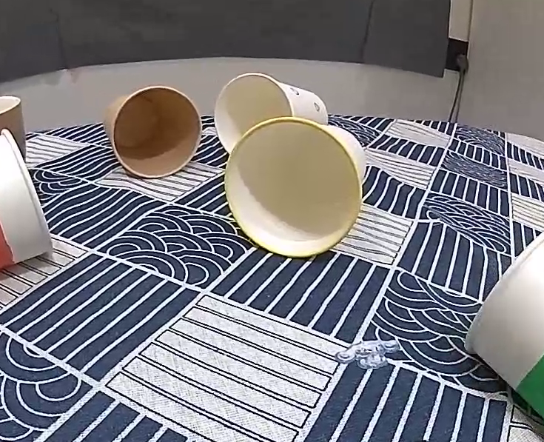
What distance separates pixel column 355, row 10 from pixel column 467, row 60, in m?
0.361 m
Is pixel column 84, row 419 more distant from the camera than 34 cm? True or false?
False
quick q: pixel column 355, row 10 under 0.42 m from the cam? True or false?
False
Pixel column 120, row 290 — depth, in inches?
8.3 in
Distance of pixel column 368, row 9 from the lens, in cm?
101.3 cm
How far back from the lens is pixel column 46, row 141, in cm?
42.1 cm
